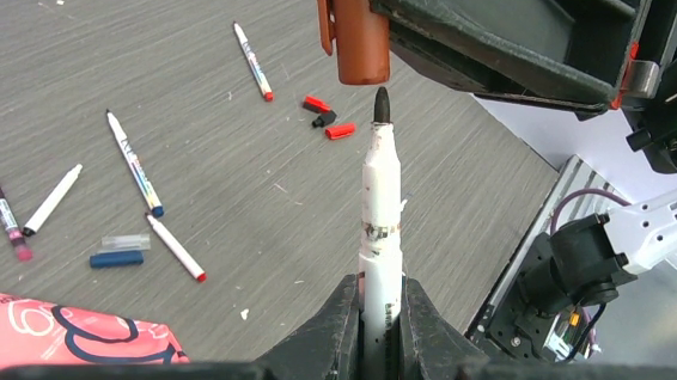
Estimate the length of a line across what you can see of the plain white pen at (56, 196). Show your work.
Physical size ≈ 8.0 cm
Endpoints: (28, 232), (82, 165)
Size in the image = √((82 - 28)² + (232 - 165)²) = 86 px
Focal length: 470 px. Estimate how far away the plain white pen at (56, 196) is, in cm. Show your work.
Depth = focal length · physical size / size in the image = 470 · 8.0 / 86 = 43.7 cm
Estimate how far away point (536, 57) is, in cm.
11.1
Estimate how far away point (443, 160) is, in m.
0.660
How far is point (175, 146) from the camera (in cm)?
50.0
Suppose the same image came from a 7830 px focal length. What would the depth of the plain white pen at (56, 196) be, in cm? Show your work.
Depth = focal length · physical size / size in the image = 7830 · 8.0 / 86 = 728.4 cm
